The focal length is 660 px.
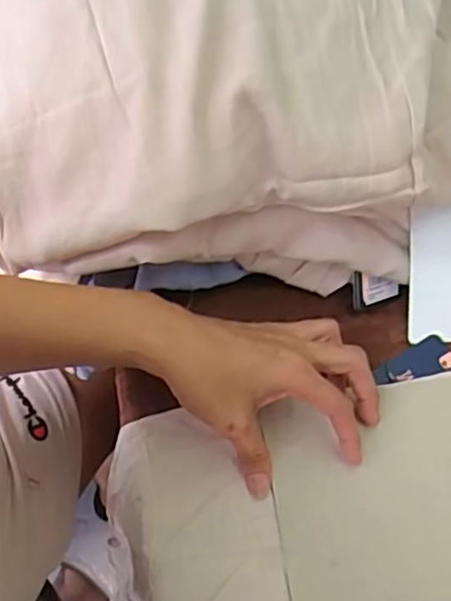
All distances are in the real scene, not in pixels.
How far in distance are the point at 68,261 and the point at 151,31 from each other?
0.14 meters

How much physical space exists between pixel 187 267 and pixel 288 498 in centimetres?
16.9

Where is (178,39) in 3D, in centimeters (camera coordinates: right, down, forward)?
(-2.7, -14.2, 38.8)

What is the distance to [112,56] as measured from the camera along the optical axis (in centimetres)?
39.3

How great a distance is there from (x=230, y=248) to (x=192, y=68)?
0.11 metres

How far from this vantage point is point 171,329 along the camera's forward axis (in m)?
0.38

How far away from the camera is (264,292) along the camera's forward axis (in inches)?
19.41

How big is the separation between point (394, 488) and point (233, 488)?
10.7 cm

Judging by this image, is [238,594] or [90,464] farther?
[90,464]

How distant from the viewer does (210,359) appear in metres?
0.39

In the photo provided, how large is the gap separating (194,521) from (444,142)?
0.29 metres

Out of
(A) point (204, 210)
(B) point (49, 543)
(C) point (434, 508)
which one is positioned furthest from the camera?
(B) point (49, 543)

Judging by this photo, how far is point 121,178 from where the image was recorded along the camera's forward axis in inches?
15.22

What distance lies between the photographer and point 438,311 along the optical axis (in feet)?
1.62

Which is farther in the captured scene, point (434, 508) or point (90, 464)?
point (90, 464)

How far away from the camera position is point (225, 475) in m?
0.43

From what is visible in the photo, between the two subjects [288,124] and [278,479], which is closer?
[288,124]

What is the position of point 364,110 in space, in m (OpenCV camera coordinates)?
(0.080, -0.109, 0.410)

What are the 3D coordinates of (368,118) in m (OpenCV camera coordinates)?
(0.082, -0.103, 0.409)

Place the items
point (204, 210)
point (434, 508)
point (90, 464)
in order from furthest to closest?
1. point (90, 464)
2. point (434, 508)
3. point (204, 210)

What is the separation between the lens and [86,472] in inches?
23.98

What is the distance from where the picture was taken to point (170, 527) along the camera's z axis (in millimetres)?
410

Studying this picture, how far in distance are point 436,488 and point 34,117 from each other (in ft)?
1.13
